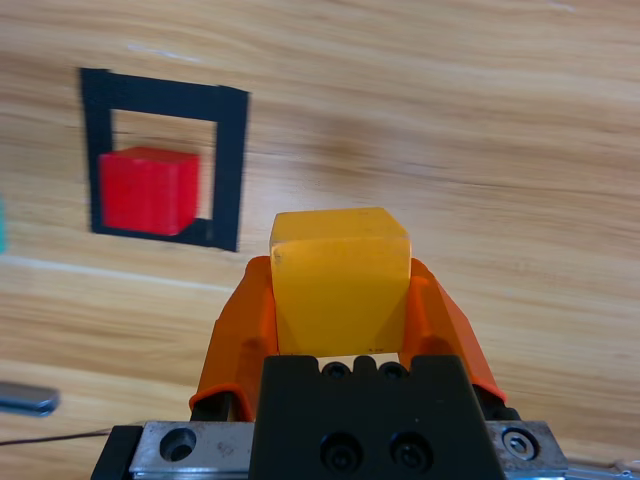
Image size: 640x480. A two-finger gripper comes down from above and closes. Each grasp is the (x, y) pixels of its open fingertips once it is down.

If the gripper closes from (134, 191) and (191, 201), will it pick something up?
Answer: No

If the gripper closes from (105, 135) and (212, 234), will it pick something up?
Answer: Yes

